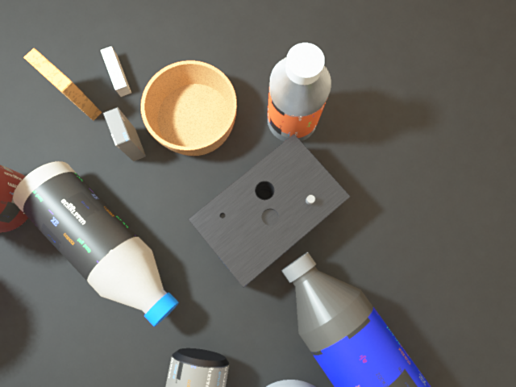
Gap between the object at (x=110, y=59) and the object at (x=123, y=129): 4.1 cm
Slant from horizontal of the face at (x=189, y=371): 10°
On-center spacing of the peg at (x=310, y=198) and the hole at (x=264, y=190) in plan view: 4.4 cm
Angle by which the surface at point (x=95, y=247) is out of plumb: 87°
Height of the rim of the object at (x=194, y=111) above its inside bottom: 3.5 cm
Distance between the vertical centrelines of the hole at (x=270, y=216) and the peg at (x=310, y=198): 4.1 cm
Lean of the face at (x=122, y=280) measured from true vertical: 64°
